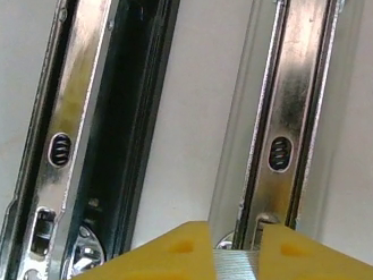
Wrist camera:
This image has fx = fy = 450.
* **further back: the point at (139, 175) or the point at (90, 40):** The point at (139, 175)
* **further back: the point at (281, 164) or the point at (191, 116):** The point at (191, 116)
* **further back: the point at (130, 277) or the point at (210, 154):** The point at (210, 154)
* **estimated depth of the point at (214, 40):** 144 millimeters
